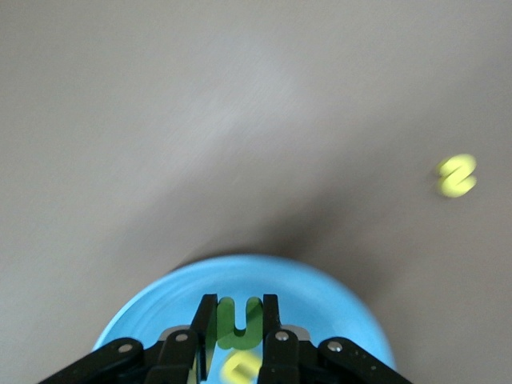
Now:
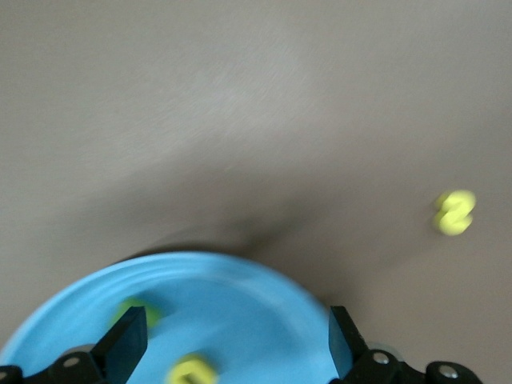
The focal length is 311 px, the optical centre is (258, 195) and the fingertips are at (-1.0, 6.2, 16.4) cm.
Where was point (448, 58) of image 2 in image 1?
[418, 34]
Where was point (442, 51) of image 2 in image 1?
[411, 29]
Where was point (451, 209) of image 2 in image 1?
[452, 173]
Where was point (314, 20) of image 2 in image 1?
[285, 31]
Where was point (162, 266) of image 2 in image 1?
[206, 274]
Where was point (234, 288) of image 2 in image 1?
[272, 285]
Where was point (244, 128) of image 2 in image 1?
[243, 141]
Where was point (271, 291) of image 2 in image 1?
[305, 284]
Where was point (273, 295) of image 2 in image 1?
[307, 287]
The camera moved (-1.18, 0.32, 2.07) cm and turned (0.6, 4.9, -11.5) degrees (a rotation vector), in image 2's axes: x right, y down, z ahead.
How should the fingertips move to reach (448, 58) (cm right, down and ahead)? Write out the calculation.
Same point in image 1: (418, 34)
Lens distortion: small
With the camera's turn undone = (418, 34) rotated by (-0.6, -4.9, 11.5) degrees = (412, 76)
Disparity in x = 412 - 448 = -36 px
Pixels from centre = 412 - 258 = 154 px
Depth = (focal length * move right - pixels from centre * move ahead) / disparity = (311 * (-1.18) - 154 * 2.07) / (-36) = (-366.98 - 318.78) / (-36) = -685.76 / (-36) = 19.0 cm
Right of the camera ~ 11.7 cm
Down from the camera ~ -8.5 cm
From the fingertips = (right, down, depth) - fingertips = (11.7, -8.5, 19.0) - (-1.0, 6.2, 16.4) = (12.7, -14.7, 2.6) cm
Between the fingers? no
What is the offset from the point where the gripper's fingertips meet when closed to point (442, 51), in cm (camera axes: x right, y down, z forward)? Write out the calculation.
Same point in image 1: (411, 29)
Lens distortion: small
With the camera's turn undone = (411, 29) rotated by (-0.6, -4.9, 11.5) degrees = (407, 69)
Disparity in x = 407 - 442 = -35 px
Pixels from centre = 407 - 258 = 149 px
Depth = (focal length * move right - pixels from centre * move ahead) / disparity = (311 * (-1.18) - 149 * 2.07) / (-35) = (-366.98 - 308.43) / (-35) = -675.41 / (-35) = 19.3 cm
Right of the camera = (x - centre x) * depth / focal length = (442 - 258) * 19.3 / 311 = 11.4 cm
Down from the camera = (y - centre y) * depth / focal length = (51 - 195) * 19.3 / 311 = -8.9 cm
From the fingertips = (right, down, depth) - fingertips = (11.4, -8.9, 19.3) - (-1.0, 6.2, 16.4) = (12.4, -15.1, 2.9) cm
Between the fingers? no
